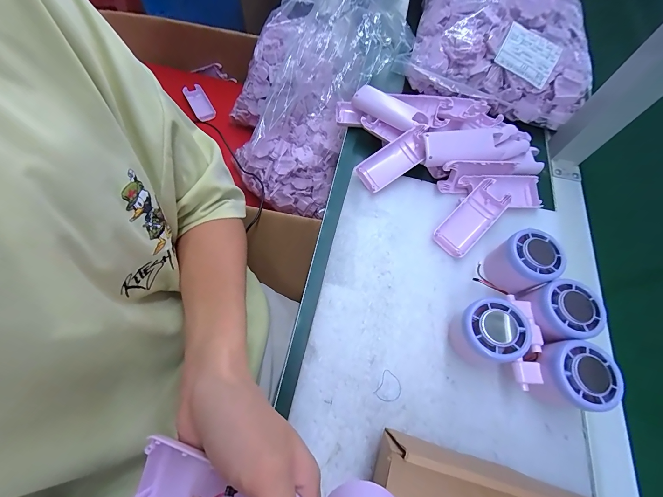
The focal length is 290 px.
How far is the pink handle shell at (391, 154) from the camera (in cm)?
37.3
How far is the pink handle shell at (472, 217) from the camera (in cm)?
35.0
